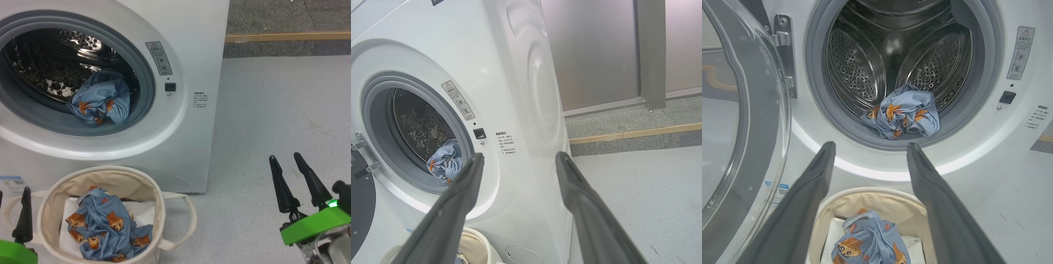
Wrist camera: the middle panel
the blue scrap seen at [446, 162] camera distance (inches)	18.3
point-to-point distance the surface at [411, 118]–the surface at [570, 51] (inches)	36.8
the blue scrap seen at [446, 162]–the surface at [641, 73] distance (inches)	44.6
